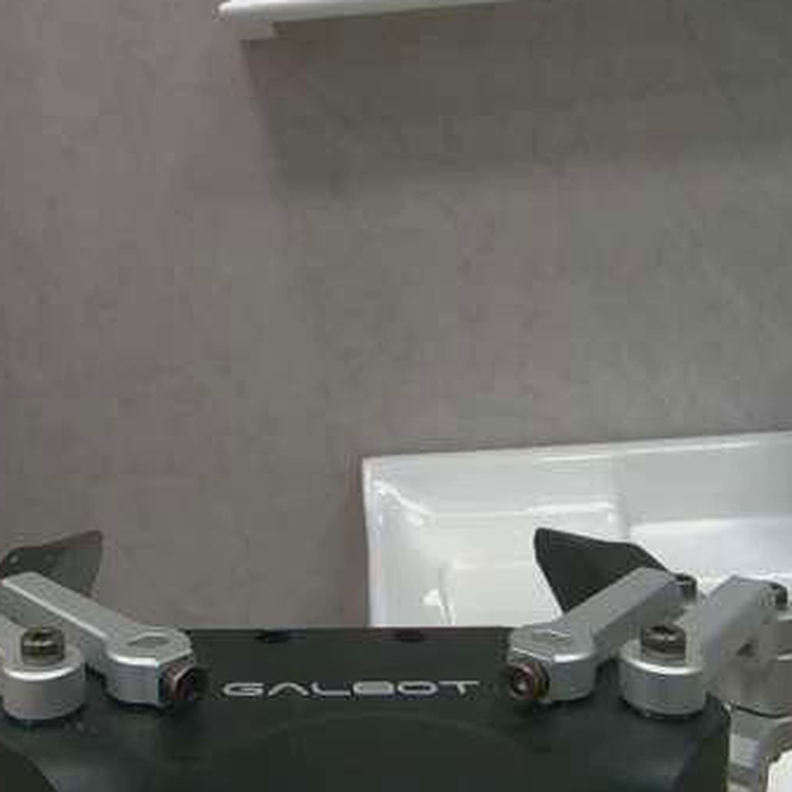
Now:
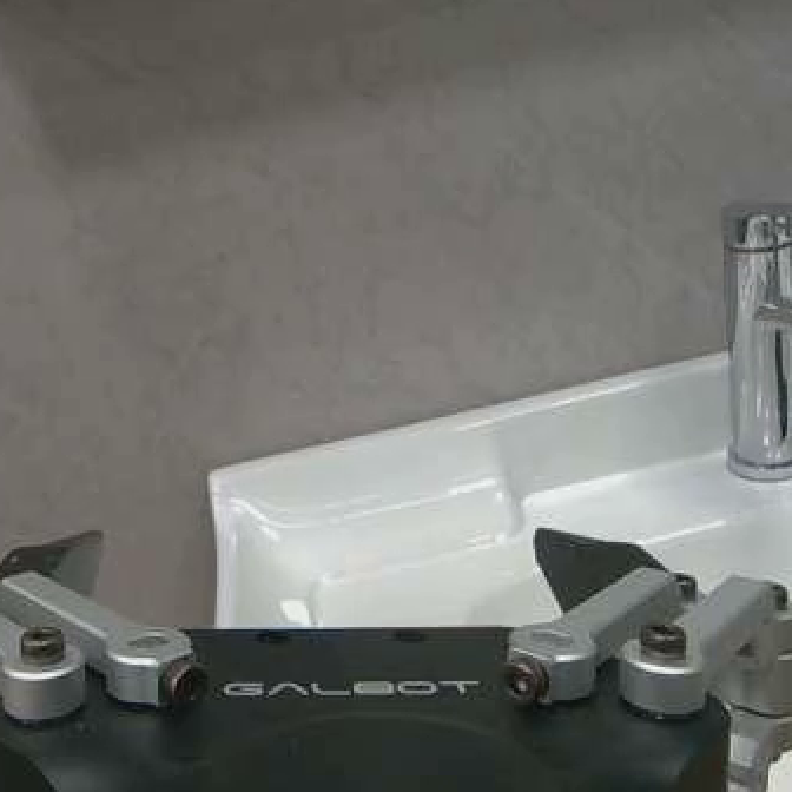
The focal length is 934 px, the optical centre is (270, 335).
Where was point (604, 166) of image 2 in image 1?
[748, 250]
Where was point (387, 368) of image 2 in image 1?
[529, 396]
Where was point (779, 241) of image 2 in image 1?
out of view
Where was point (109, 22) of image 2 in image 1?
[344, 74]
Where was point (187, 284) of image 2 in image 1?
[371, 299]
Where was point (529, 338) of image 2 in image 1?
[657, 389]
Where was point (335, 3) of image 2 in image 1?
[535, 83]
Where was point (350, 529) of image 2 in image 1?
[479, 526]
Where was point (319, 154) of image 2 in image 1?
[501, 206]
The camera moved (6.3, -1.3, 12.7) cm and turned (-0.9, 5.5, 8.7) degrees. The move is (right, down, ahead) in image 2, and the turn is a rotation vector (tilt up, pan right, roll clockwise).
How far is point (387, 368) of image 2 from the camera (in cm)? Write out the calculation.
Match in image 1: (529, 396)
Lens distortion: small
Without the rotation = (529, 396) rotated by (0.9, -5.5, -8.7) degrees = (440, 348)
Shift in x = 440 − 387 = 53 px
Pixels from centre = 440 − 270 = 170 px
Depth = (focal length × move right − pixels from centre × move ahead) ÷ shift = (934 × 6.3 − 170 × 12.7) ÷ 53 = (5884.2 − 2159) ÷ 53 = 3725.2 ÷ 53 = 70.3 cm
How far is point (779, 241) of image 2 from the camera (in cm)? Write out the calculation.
Match in image 1: out of view, so can't triangulate
Depth ≈ 59.6 cm
